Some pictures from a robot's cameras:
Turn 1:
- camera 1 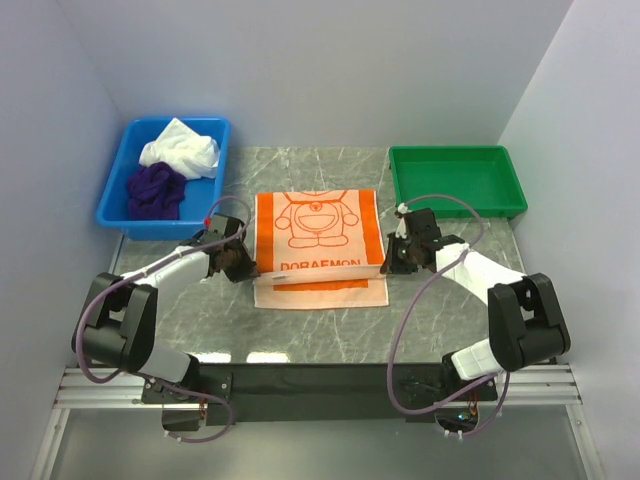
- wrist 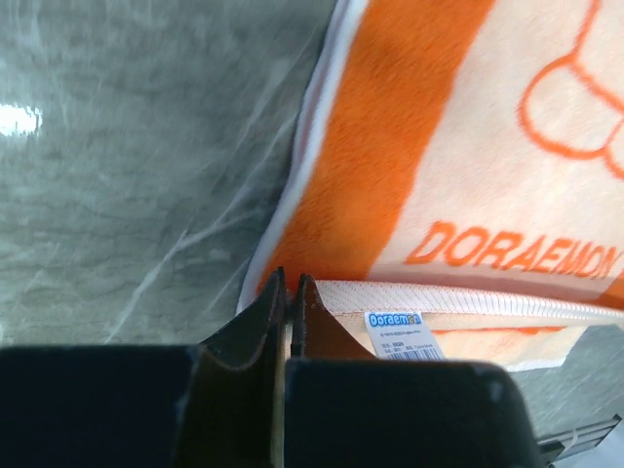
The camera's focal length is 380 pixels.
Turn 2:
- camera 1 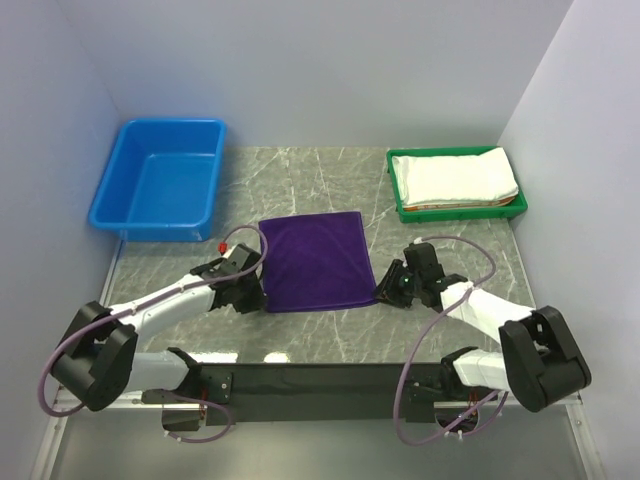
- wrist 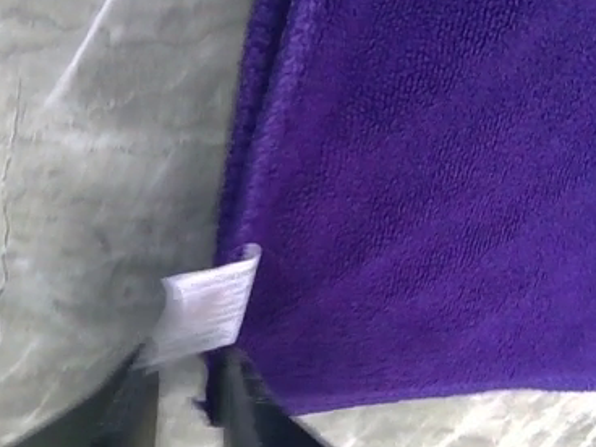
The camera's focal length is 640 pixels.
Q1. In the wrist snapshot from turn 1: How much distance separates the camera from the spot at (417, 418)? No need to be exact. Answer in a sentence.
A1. The z-distance from the camera to the spot at (417, 418) is 0.03m.

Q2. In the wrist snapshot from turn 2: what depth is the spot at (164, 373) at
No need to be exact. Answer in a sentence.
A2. The spot at (164, 373) is at a depth of 0.16m.

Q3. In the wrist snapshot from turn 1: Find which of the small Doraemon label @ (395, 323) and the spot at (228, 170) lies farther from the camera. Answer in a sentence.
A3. Comparing the spot at (228, 170) and the small Doraemon label @ (395, 323), the more distant object is the small Doraemon label @ (395, 323).

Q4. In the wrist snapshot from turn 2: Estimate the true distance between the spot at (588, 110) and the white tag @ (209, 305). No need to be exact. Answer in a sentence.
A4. The white tag @ (209, 305) lies at a distance from the spot at (588, 110) of about 0.10m.

